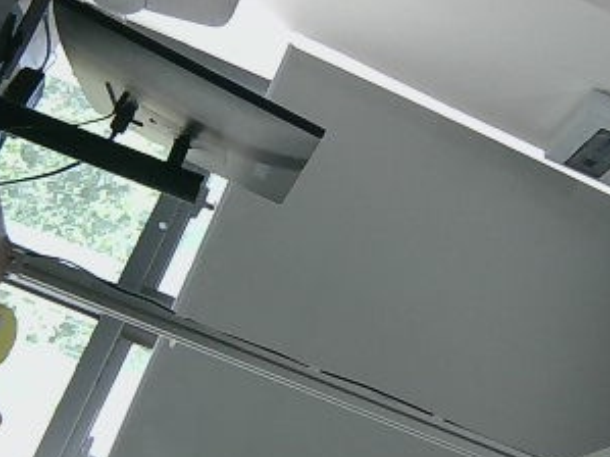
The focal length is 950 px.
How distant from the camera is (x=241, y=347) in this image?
1425 mm

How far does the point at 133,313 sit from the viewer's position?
1.410 meters

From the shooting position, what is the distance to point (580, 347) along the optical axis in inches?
110.03

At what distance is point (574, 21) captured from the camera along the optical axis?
2.364 metres

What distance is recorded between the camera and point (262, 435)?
2.565 metres

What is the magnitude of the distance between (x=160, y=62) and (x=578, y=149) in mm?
1933

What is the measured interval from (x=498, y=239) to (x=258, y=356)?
1558 mm

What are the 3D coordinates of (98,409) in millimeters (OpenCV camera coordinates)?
(-578, 509, 2732)

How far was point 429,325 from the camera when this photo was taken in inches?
107.56

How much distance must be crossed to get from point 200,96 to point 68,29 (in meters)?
0.161

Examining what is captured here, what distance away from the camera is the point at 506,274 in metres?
2.807

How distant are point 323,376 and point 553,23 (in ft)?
4.493

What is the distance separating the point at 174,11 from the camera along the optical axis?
2716 mm

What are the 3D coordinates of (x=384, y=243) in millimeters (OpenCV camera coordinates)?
(234, 45, 2767)

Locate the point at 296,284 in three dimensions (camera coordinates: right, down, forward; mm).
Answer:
(-22, 159, 2692)

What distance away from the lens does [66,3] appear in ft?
3.271

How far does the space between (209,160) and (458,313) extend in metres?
1.566

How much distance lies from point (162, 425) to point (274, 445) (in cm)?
30.1
